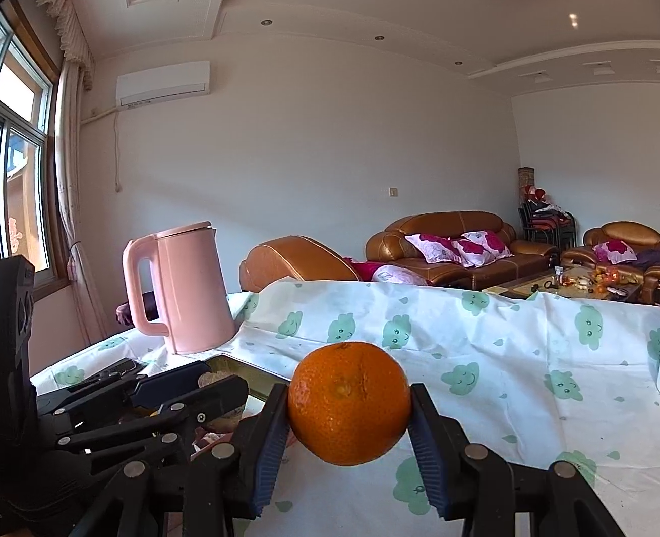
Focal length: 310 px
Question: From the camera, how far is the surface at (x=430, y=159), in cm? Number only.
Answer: 320.7

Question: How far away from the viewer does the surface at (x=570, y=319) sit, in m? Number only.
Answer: 0.318

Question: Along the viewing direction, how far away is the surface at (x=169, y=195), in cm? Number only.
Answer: 219.7

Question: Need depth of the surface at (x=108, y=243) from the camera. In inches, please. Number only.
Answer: 78.3

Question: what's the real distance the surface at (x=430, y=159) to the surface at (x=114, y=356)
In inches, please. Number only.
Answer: 135.1

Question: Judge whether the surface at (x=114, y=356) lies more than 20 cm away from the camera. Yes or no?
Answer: yes

